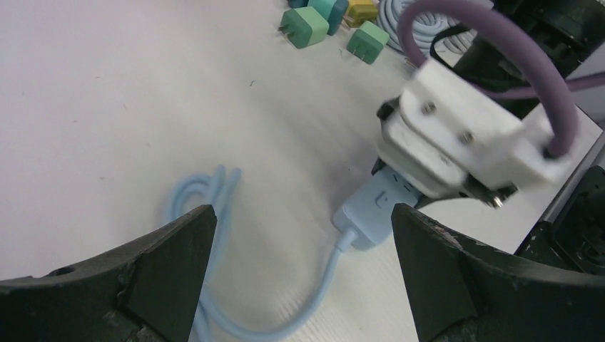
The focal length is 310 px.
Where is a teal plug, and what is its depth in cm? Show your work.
Position in the image: (368, 40)
Opposite edges: (358, 56), (377, 27)
Size in pixels = sqrt((377 - 358)^2 + (56 - 27)^2) = 35 px
Actual size: about 4.6 cm
Distance = focal length * actual size / size in pixels = 310 * 4.6 / 35 = 40.7 cm
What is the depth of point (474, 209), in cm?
34.1
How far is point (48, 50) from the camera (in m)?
0.271
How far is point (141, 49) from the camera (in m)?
0.303
